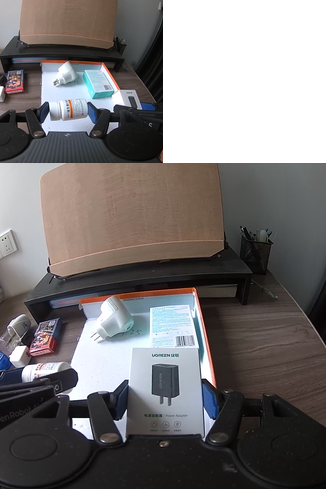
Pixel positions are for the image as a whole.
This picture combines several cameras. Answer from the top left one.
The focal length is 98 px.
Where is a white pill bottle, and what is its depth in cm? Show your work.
Pixel: (68, 109)
Edge pixels: (49, 111), (87, 108)
Size in pixels = √((87 − 49)² + (111 − 108)²) = 38 px
Physical size ≈ 5.3 cm
Distance = focal length × physical size / size in pixels = 98 × 5.3 / 38 = 13.7 cm
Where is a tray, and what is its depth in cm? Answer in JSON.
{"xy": [48, 92], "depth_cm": 28.2}
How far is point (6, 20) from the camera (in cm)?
33.8
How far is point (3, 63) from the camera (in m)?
0.282
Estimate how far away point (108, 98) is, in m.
0.294
